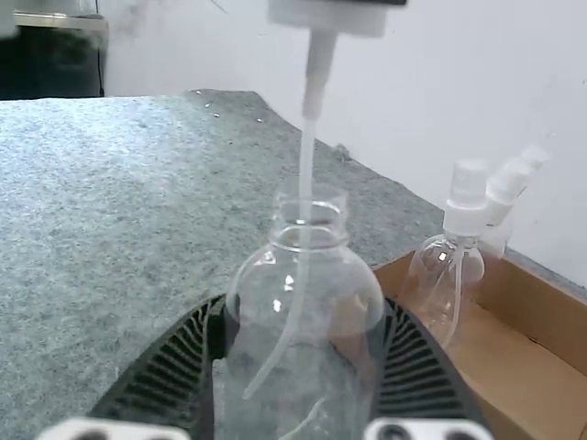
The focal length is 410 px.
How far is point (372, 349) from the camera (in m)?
0.113
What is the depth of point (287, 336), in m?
0.111
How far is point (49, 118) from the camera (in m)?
0.541
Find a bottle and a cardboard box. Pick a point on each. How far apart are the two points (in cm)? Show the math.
Bottle: at (304, 311), depth: about 11.0 cm
Cardboard box: at (518, 352), depth: about 32.9 cm
Offset in the image plane: about 18.8 cm
Depth offset = 32.9 - 11.0 = 21.9 cm
Distance = sqrt(offset in the image plane^2 + depth offset^2) = sqrt(18.8^2 + 21.9^2) = 28.9 cm
